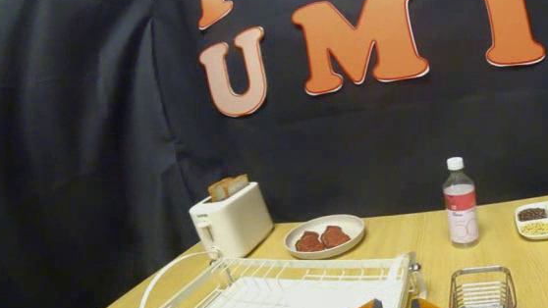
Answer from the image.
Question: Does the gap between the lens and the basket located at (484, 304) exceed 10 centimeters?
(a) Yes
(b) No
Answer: (a) Yes

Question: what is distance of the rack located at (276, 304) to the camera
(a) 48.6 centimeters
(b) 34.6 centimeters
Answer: (a) 48.6 centimeters

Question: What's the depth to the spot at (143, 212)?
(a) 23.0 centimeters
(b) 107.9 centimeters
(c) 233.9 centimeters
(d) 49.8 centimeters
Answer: (b) 107.9 centimeters

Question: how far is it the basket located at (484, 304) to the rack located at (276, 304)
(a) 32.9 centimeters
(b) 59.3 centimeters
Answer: (a) 32.9 centimeters

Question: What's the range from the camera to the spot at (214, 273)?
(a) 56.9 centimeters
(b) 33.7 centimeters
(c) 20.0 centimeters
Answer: (a) 56.9 centimeters

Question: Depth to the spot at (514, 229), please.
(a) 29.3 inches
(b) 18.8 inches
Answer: (b) 18.8 inches

